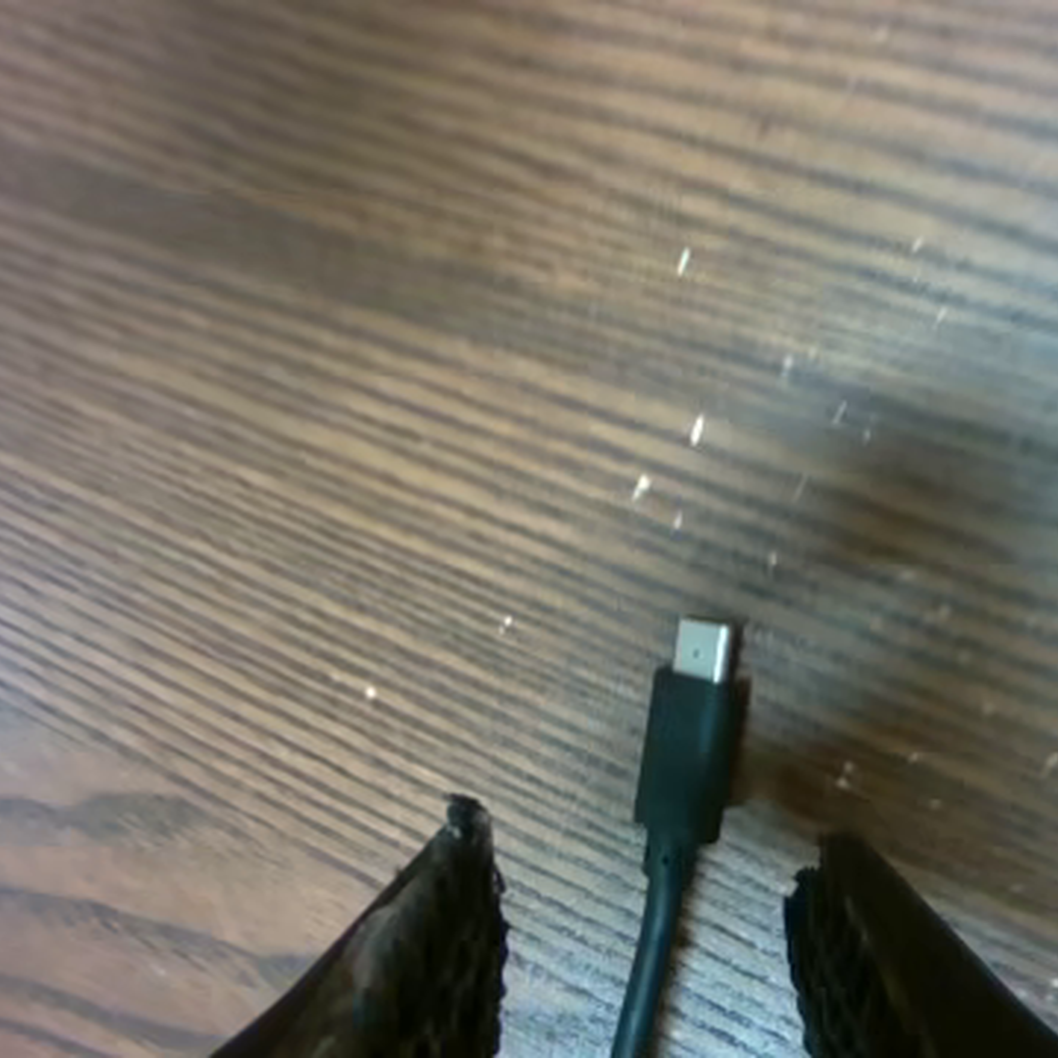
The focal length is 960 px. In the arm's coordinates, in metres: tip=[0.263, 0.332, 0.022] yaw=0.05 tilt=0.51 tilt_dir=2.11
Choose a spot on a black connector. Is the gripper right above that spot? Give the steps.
Black connector: pixel (689, 730)
Spot straight below the gripper: (727, 803)
Offset right in the picture ~ -0.005 m
Offset up in the picture ~ 0.009 m
Picture right, in the arm's axes = (cos(yaw), sin(yaw)) = (cos(0.05), sin(0.05)) = (0.999, 0.050)
Picture up, in the arm's axes = (-sin(yaw), cos(yaw)) = (-0.050, 0.999)
Move = offset right * picture right + offset up * picture up = -0.005 * (0.999, 0.050) + 0.009 * (-0.050, 0.999) = (-0.005, 0.009) m
New position = tip + move = (0.263, 0.332) + (-0.005, 0.009) = (0.258, 0.341) m
Distance to move = sqrt((-0.005)**2 + 0.009**2) = 0.010 m
Lined up (within 0.02 m)? 0.010 < 0.02, so yes
